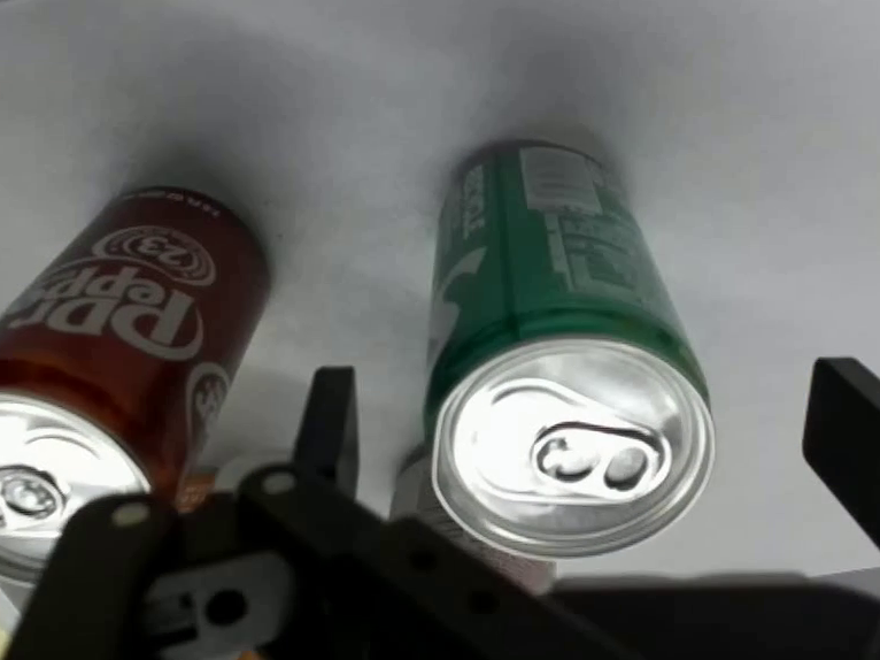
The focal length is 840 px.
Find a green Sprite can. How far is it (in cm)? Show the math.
Location: (568, 394)
Edges: (429, 363), (683, 334)
Apparent size = √((683 − 429)² + (363 − 334)²) = 256 px
True size ≈ 4.7 cm
Distance from the camera = focal length × true size / apparent size = 840 × 4.7 / 256 = 15.4 cm
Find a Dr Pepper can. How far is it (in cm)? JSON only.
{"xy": [67, 415], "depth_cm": 16.3}
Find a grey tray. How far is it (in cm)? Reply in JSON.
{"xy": [833, 67], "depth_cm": 22.0}
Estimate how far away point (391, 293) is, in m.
0.26
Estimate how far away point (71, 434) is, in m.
0.17
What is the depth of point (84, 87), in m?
0.24
